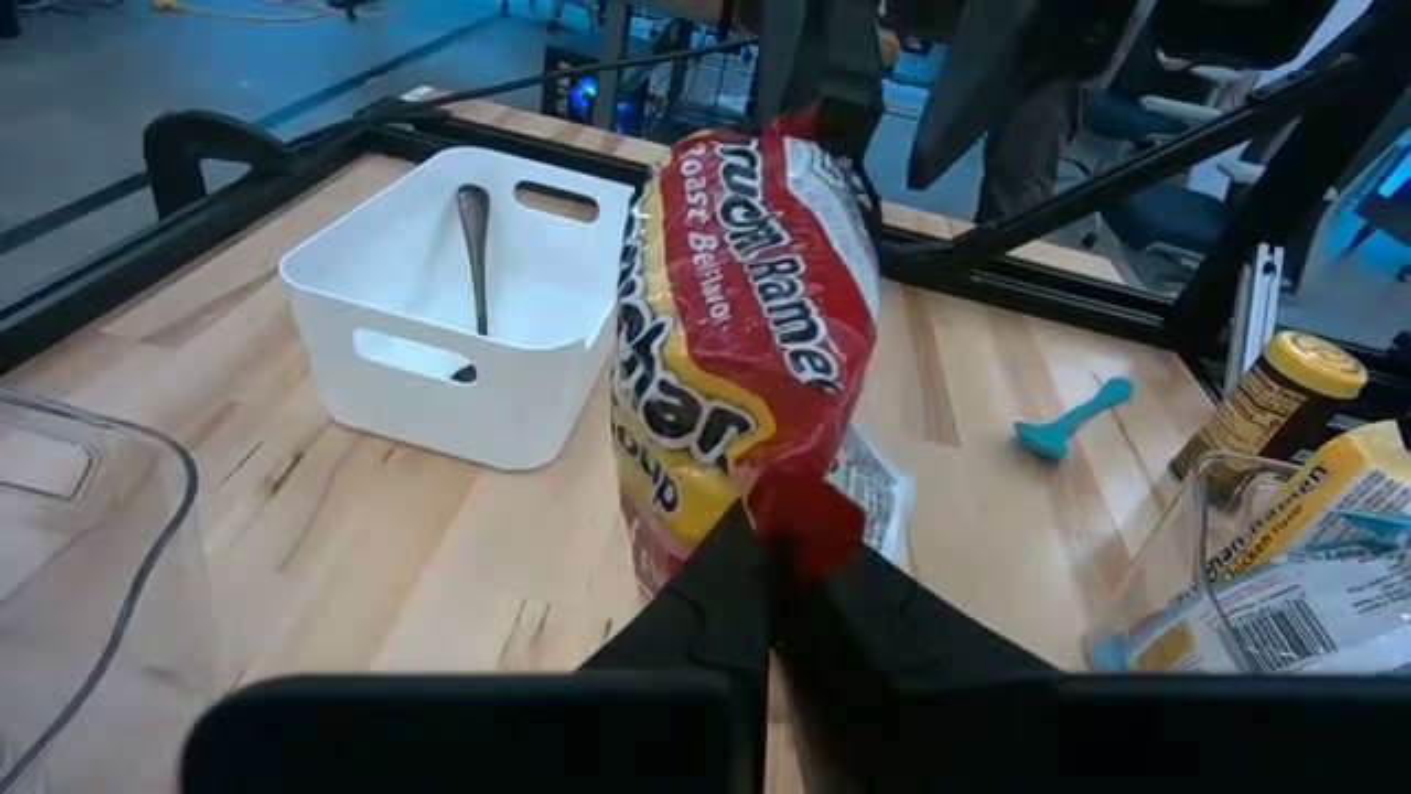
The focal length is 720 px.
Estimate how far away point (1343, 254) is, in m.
3.254
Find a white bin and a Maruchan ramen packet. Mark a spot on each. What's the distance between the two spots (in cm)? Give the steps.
White bin: at (375, 274), depth ~ 38.7 cm
Maruchan ramen packet: at (746, 276), depth ~ 11.1 cm
Offset across the image ~ 19.4 cm
Depth offset = 38.7 - 11.1 = 27.6 cm
Distance = sqrt(offset across the image**2 + depth offset**2) = sqrt(19.4**2 + 27.6**2) = 33.7 cm
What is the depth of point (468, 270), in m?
0.456
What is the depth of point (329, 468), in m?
0.334
